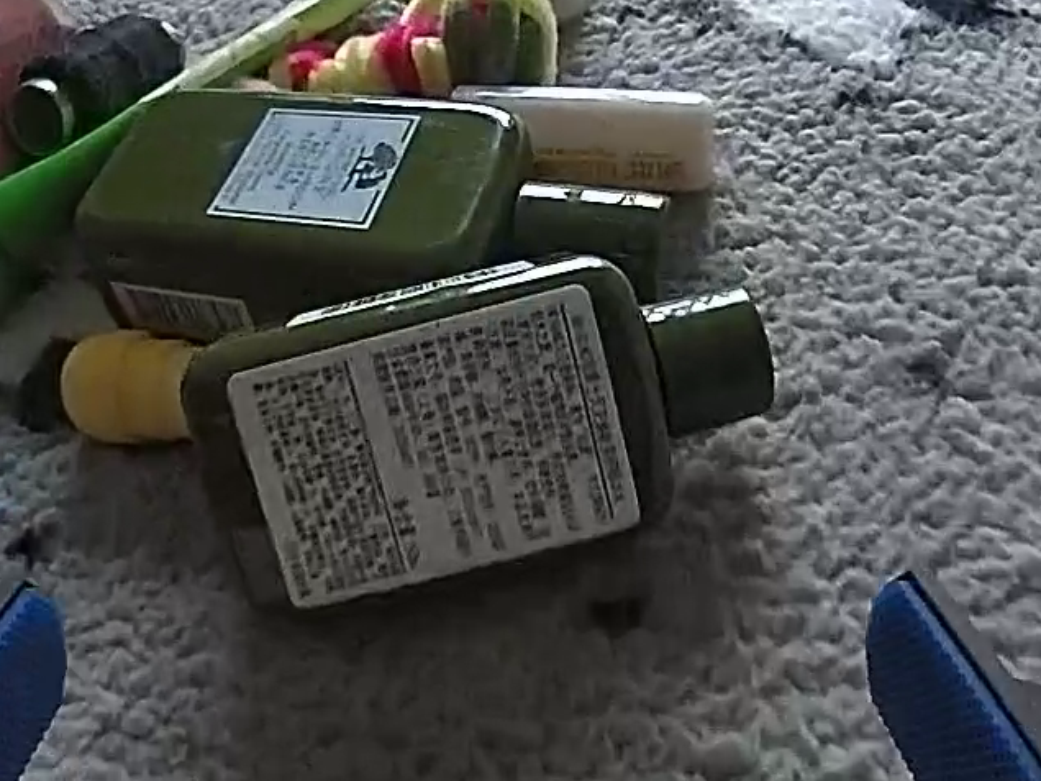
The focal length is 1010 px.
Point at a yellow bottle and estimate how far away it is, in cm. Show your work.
Location: (130, 386)
Edges: (123, 444), (130, 331)
Size in pixels = sqrt((130 - 123)^2 + (444 - 331)^2) = 113 px
Real size: about 2.0 cm
Depth = focal length * real size / size in pixels = 1010 * 2.0 / 113 = 17.9 cm
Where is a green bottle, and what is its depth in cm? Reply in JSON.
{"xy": [441, 440], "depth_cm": 13.5}
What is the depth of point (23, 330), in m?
0.20
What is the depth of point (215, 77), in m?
0.22
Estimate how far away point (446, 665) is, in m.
0.14
